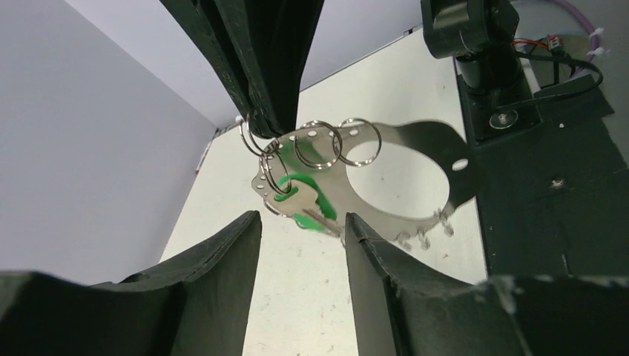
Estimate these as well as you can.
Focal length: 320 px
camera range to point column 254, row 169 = 0.713 m
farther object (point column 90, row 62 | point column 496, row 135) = point column 90, row 62
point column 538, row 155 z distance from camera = 0.336 m
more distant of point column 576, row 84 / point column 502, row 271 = point column 576, row 84
